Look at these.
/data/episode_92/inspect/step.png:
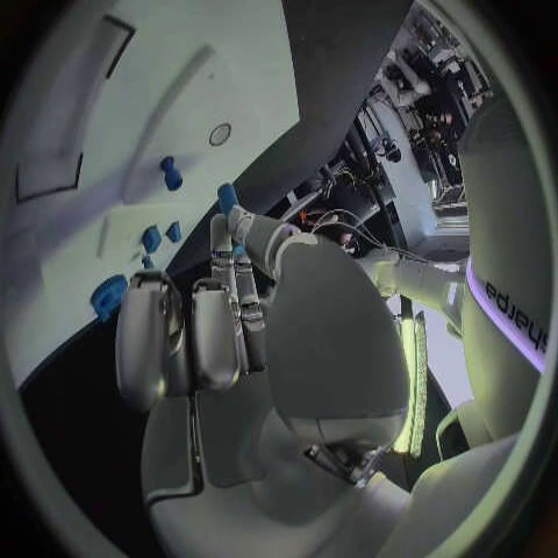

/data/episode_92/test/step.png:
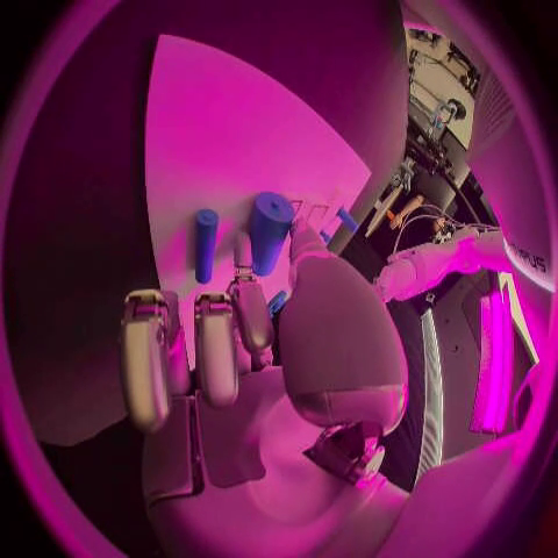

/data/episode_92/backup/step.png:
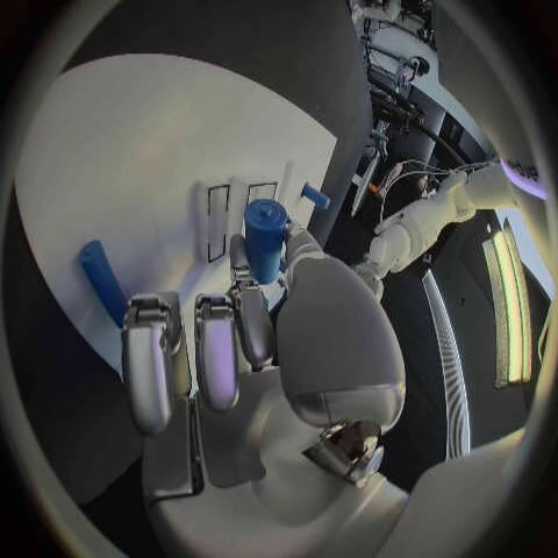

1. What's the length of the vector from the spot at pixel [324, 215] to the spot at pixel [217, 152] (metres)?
0.419 m
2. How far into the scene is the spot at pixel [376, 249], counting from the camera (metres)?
0.346 m
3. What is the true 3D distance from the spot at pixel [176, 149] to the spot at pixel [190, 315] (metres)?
0.132 m
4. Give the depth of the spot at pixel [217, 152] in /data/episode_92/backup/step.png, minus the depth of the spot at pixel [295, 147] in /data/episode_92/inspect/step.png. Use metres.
-0.165 m
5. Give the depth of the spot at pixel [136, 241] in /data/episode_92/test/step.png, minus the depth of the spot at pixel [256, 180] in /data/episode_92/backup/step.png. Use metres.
-0.052 m
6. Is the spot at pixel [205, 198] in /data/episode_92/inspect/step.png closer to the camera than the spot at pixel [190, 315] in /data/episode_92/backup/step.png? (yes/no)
No
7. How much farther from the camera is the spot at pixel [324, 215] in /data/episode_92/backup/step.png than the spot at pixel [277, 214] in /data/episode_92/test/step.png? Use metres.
0.341 m
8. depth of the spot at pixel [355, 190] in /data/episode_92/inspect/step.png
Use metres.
1.145 m
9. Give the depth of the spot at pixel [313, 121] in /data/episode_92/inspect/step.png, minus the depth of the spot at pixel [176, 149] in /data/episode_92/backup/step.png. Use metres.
0.135 m
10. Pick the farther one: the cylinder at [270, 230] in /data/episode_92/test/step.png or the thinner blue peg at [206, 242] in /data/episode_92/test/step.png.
The cylinder
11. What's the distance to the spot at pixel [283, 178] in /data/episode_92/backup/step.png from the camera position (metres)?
0.178 m
